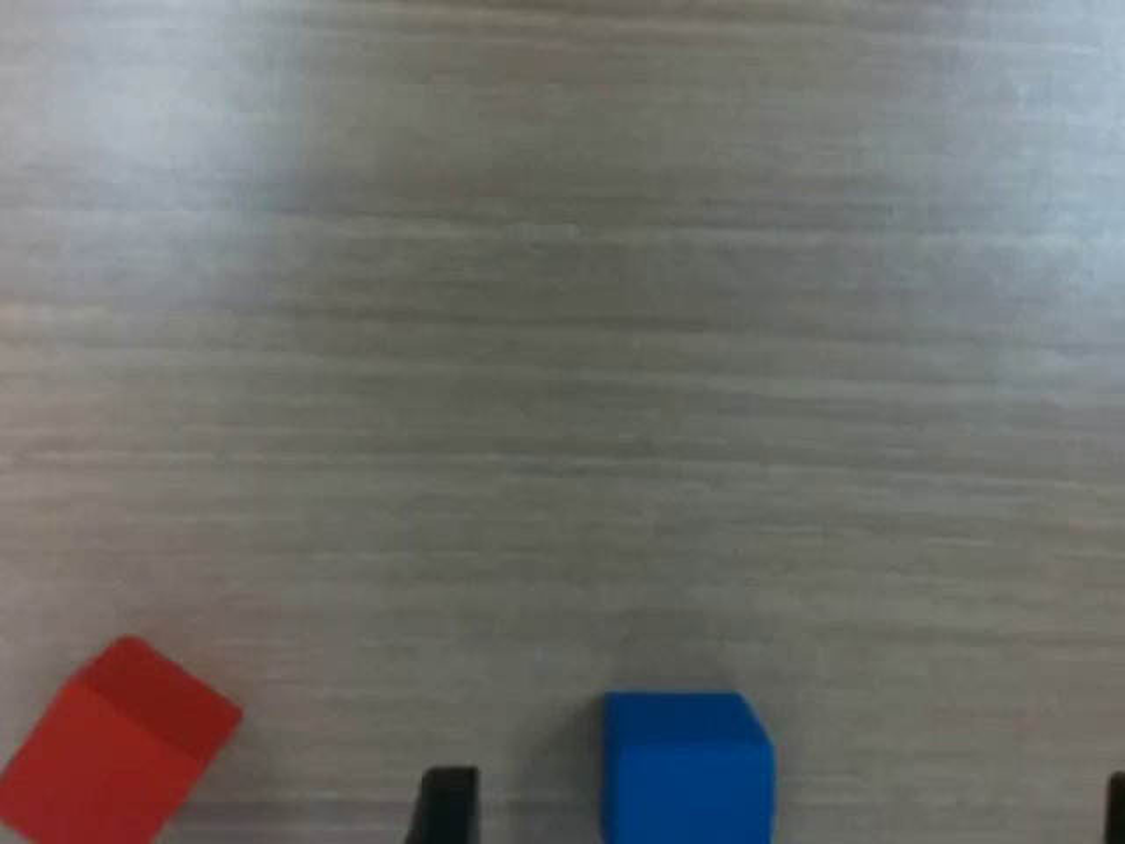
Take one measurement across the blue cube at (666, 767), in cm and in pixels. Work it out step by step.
Real span ≈ 2.8 cm
Endpoints: (603, 767), (776, 767)
Span in the image = 776 - 603 = 173 px
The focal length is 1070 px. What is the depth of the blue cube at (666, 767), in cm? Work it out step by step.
Distance from the camera = focal length * real span / span in the image = 1070 * 2.8 / 173 = 17.3 cm
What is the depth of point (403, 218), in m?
0.19
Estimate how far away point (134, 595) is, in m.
0.19
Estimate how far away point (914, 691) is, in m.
0.20
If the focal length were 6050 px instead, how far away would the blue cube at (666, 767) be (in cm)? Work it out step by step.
Distance from the camera = focal length * real span / span in the image = 6050 * 2.8 / 173 = 97.9 cm
